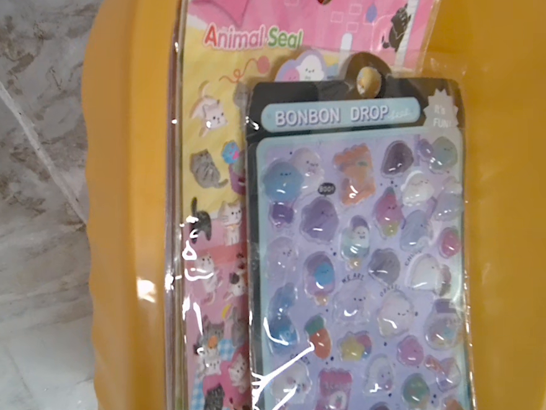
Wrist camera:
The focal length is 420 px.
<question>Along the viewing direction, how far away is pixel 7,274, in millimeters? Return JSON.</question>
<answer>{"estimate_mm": 214}</answer>
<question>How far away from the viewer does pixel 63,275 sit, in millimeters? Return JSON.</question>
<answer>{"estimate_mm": 231}</answer>
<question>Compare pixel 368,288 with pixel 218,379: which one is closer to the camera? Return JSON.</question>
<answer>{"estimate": "pixel 218,379"}</answer>
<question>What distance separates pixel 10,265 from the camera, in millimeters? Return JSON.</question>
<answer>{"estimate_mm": 216}</answer>
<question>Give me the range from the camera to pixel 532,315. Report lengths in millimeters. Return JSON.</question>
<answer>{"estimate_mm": 169}</answer>
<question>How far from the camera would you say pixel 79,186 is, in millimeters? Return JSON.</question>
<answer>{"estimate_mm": 242}</answer>
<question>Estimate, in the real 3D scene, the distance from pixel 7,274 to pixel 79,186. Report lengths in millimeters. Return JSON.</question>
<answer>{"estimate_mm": 67}</answer>
